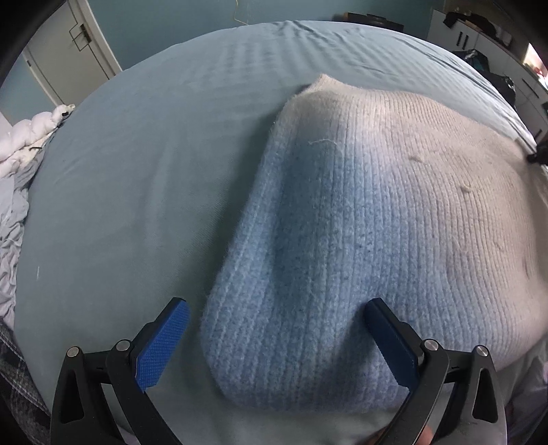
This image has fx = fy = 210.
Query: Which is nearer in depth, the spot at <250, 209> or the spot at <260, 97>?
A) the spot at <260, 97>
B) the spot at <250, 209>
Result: B
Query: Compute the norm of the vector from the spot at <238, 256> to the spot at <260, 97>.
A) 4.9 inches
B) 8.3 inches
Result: B
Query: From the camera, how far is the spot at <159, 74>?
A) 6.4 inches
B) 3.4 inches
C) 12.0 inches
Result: C
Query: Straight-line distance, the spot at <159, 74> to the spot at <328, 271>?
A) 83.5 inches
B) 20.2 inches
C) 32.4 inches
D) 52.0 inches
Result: B
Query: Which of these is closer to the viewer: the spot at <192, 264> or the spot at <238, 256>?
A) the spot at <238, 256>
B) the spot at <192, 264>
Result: A
